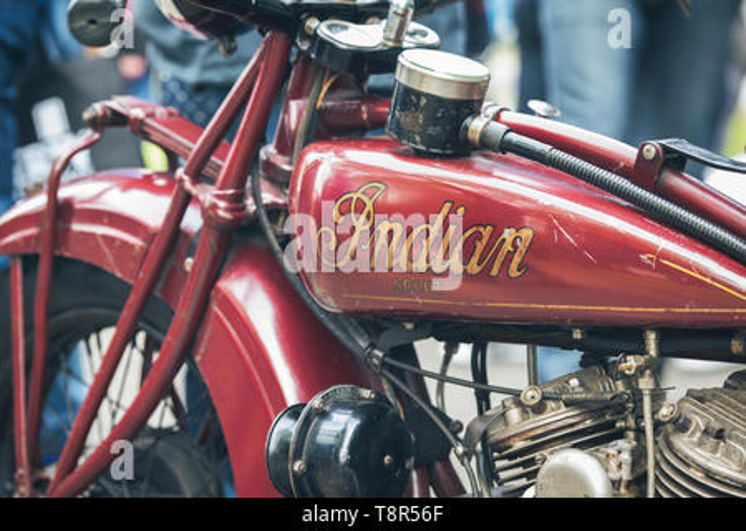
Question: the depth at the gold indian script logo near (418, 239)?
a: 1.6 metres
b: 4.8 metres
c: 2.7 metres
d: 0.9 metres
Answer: a

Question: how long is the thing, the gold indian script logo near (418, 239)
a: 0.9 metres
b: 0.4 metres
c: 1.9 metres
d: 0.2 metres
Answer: d

